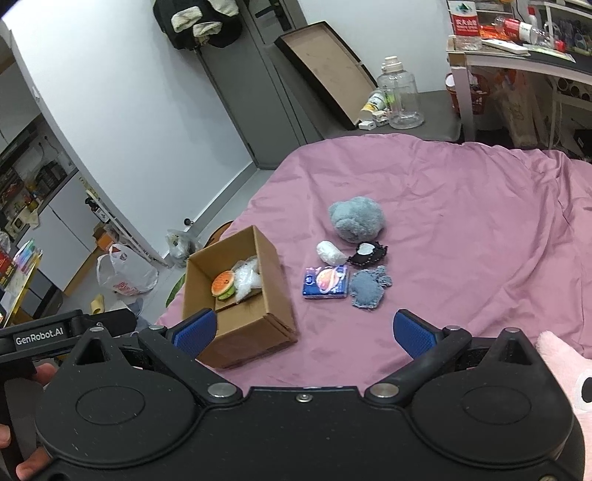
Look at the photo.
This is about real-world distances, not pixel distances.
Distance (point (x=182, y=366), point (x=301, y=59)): 903 millimetres
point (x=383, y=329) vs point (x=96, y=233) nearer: Point (x=383, y=329)
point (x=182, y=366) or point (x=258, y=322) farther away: Point (x=258, y=322)
